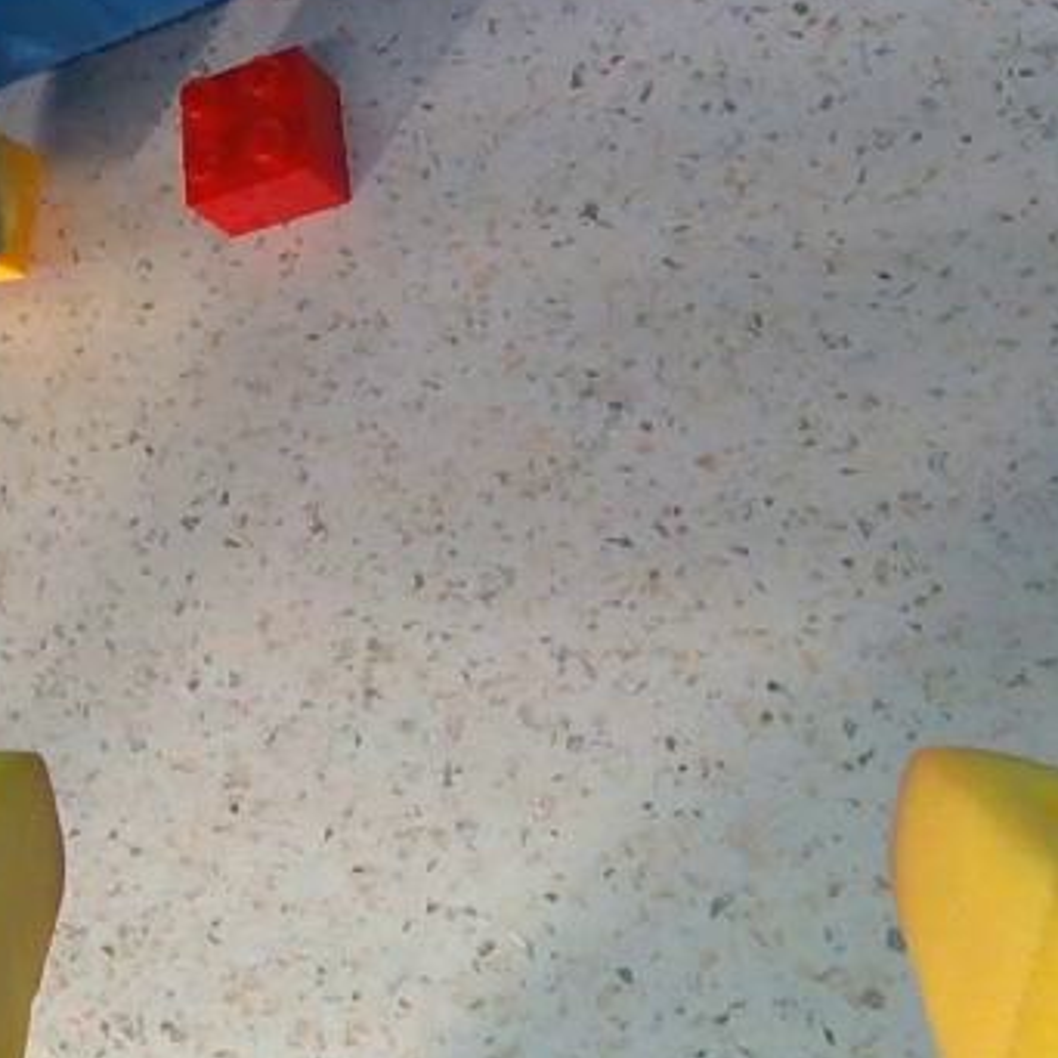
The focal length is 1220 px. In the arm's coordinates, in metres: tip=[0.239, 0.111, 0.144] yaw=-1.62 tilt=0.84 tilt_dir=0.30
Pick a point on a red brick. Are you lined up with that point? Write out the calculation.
Red brick: pixel (264, 140)
Spot straight below the gripper: (753, 783)
Gap right in the picture ≈ -0.088 m
Gap up in the picture ≈ 0.131 m
Picture right, in the arm's axes = (cos(yaw), sin(yaw)) = (cos(-1.62), sin(-1.62)) = (-0.049, -0.999)
Picture up, in the arm's axes = (-sin(yaw), cos(yaw)) = (0.999, -0.049)
Move = gap right · picture right + gap up · picture up = -0.088 · (-0.049, -0.999) + 0.131 · (0.999, -0.049) = (0.135, 0.081) m
Goal = tip + move = (0.239, 0.111) + (0.135, 0.081) = (0.374, 0.192) m
Length of the move = √(0.135² + 0.081²) = 0.157 m
Lined up (within 0.02 m)? 0.157 ≥ 0.02, so no
